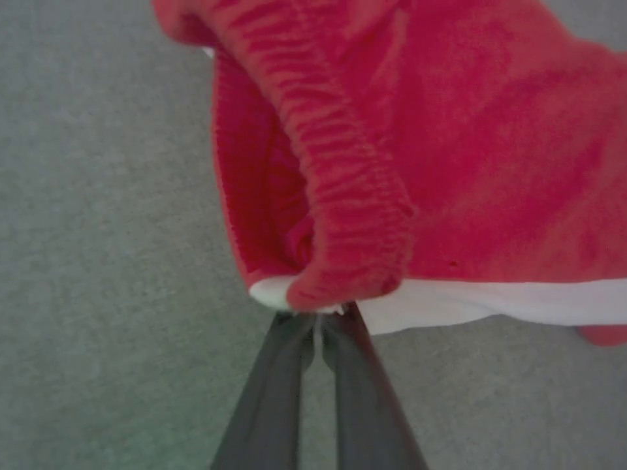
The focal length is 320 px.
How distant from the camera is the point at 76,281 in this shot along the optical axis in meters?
0.106

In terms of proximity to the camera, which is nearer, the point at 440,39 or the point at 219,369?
the point at 219,369

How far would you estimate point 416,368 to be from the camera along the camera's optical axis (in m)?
0.121

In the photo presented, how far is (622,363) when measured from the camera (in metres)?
0.146

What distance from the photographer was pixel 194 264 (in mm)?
113

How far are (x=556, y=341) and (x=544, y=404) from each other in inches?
1.08

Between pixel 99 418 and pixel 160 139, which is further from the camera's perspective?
pixel 160 139

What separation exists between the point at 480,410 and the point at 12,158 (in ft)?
0.649

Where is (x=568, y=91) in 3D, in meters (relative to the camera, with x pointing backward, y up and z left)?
(-0.151, 0.073, -0.129)

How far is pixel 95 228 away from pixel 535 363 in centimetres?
18.1

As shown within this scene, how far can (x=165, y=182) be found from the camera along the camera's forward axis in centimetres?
11.9

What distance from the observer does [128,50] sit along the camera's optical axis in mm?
133

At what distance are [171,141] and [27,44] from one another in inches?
2.96

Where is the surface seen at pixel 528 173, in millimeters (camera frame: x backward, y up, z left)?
(-142, 28, -99)

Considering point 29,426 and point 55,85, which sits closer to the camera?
point 29,426

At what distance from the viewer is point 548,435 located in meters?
0.131

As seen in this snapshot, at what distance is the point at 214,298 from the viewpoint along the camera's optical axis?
112 mm

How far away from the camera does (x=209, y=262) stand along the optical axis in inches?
4.49

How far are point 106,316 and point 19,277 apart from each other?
0.101 feet

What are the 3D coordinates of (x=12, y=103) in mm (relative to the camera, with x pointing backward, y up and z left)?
(-119, 49, 113)

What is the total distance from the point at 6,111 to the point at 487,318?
0.203 meters
